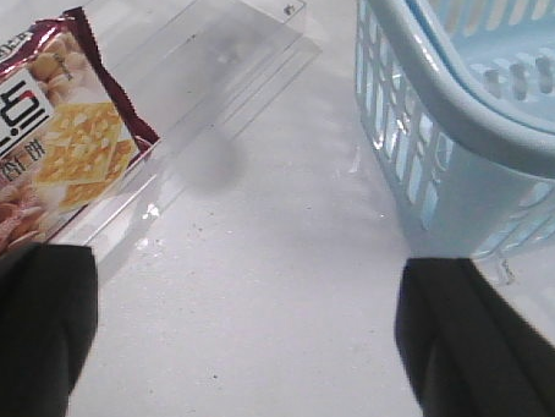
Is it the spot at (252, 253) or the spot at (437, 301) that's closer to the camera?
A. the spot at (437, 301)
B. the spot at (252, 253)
A
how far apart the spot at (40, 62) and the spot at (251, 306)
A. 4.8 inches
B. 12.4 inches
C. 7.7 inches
C
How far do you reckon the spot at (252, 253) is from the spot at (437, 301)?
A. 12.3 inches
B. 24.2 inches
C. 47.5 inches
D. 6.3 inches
A
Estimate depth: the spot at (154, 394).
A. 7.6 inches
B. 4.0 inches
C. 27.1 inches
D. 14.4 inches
D
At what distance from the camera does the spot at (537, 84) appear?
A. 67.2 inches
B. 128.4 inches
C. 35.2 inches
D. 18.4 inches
D
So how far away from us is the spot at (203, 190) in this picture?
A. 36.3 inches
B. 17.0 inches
B
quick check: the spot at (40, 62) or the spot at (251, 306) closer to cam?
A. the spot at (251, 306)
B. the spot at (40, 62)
B
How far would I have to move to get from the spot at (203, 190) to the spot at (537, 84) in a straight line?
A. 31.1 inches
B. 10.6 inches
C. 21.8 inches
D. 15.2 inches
B
